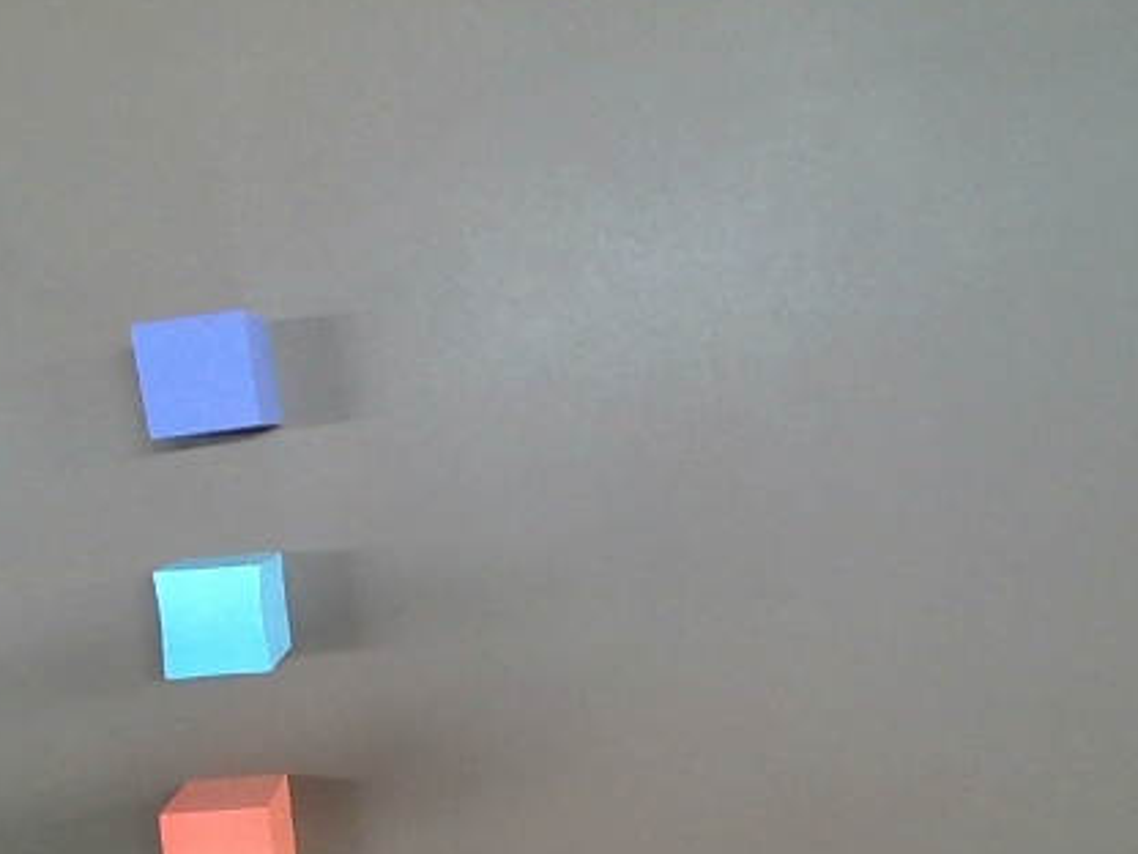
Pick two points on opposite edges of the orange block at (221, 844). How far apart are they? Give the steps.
Actual span ~ 7.5 cm
Endpoints: (161, 850), (295, 839)
Apparent span = sqrt((295 - 161)**2 + (850 - 839)**2) = 134 px
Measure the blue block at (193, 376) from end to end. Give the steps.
Actual span ~ 7.0 cm
Endpoints: (140, 383), (273, 367)
Apparent span = sqrt((273 - 140)**2 + (383 - 367)**2) = 134 px
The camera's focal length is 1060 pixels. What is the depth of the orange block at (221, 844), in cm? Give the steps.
Depth = focal length * actual span / apparent span = 1060 * 7.5 / 134 = 59.3 cm
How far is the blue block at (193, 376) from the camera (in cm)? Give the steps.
Depth = focal length * actual span / apparent span = 1060 * 7.0 / 134 = 55.4 cm
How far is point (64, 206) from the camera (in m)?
0.598
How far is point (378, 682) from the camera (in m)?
0.646
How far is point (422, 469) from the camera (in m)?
0.625
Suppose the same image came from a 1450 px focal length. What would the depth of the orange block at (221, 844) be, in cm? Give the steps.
Depth = focal length * actual span / apparent span = 1450 * 7.5 / 134 = 81.2 cm
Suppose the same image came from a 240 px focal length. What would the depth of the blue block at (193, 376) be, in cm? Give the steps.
Depth = focal length * actual span / apparent span = 240 * 7.0 / 134 = 12.5 cm
